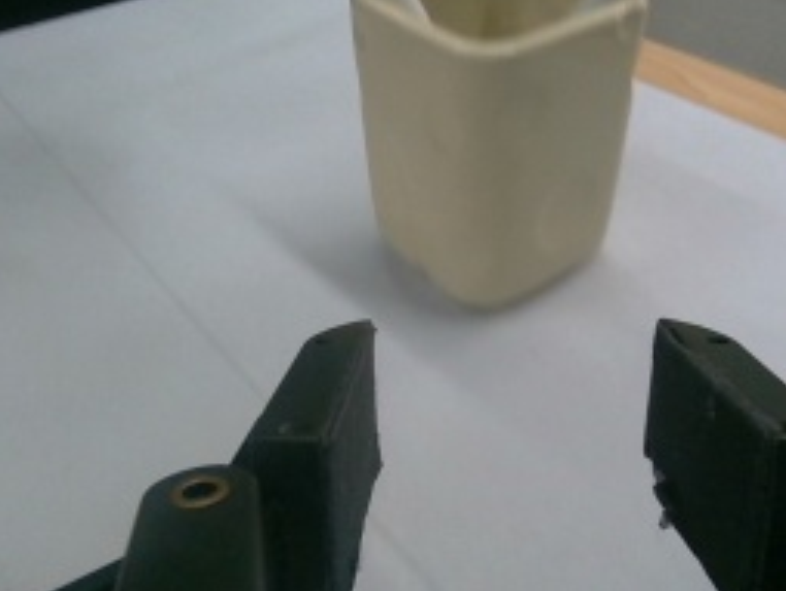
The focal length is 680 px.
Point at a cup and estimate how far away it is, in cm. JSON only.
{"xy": [496, 131], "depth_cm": 20.5}
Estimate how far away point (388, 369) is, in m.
0.248
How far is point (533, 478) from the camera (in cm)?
21.4
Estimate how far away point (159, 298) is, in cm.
27.8
